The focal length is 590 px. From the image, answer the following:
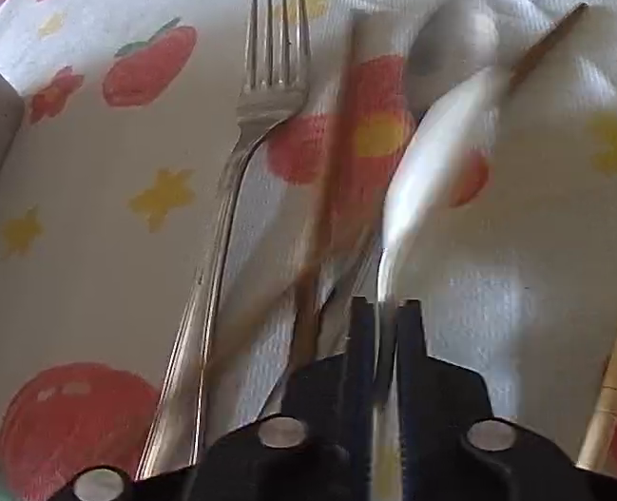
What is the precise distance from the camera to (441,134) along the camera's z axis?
0.459 feet

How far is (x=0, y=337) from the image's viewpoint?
19.6cm

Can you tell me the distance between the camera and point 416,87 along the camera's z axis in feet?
0.572

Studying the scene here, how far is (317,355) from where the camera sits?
0.479 ft

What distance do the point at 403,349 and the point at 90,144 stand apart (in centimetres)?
17.5

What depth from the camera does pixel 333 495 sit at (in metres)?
0.076

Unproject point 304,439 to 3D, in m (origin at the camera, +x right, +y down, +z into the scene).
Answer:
(-0.001, 0.027, 0.081)

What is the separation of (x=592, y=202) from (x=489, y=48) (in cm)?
6.5

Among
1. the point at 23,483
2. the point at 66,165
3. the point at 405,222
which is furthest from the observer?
the point at 66,165

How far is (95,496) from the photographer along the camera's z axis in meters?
0.070

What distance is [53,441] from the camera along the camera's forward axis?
0.541 feet

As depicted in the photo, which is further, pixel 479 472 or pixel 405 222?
pixel 405 222

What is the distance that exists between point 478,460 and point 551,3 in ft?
0.511

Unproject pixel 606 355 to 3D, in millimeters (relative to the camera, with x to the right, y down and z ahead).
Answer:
(65, 25, 116)

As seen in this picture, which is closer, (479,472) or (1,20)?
(479,472)

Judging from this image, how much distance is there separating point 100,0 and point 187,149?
0.531ft

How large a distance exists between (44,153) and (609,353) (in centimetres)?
23.2

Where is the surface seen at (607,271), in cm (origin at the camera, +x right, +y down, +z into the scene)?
(6.9, 0.6, 12.4)

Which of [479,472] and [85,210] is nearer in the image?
[479,472]

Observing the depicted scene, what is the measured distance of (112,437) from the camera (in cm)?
15.8

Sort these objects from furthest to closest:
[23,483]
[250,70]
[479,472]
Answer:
[250,70], [23,483], [479,472]

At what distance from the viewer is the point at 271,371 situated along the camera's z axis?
0.487 feet

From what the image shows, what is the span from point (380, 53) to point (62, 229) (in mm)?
134
